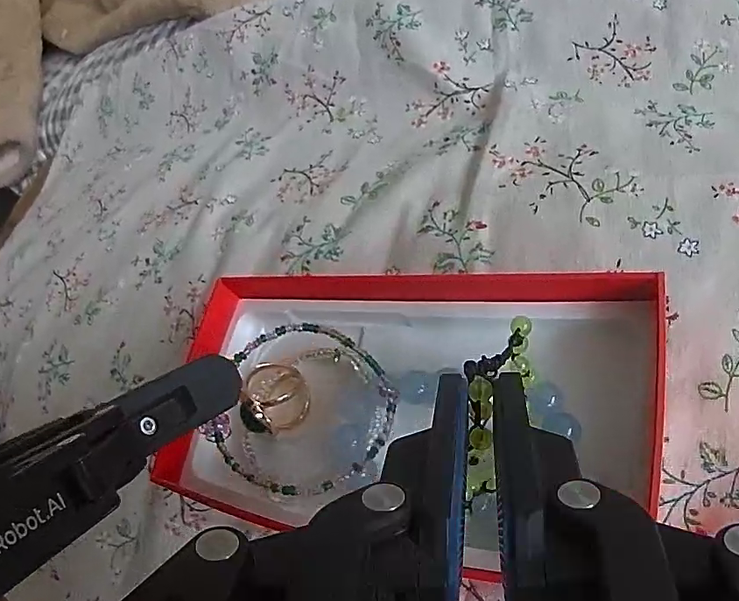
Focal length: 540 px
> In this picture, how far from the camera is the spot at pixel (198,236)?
34.3 centimeters.
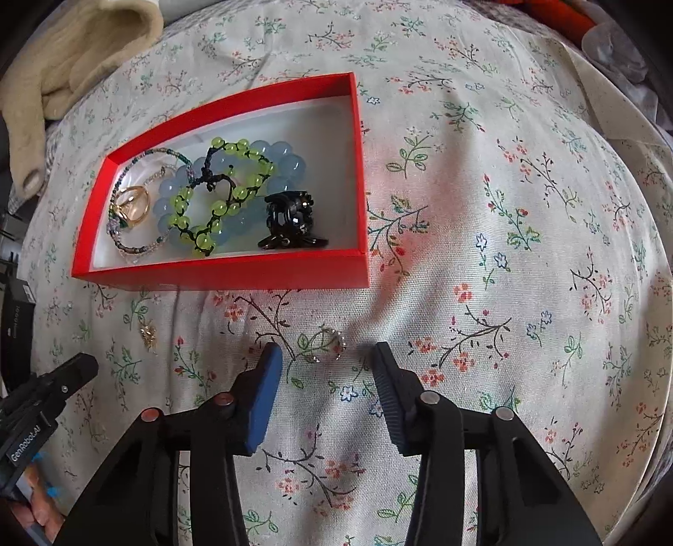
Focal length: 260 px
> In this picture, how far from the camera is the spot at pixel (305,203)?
8.6 centimeters.
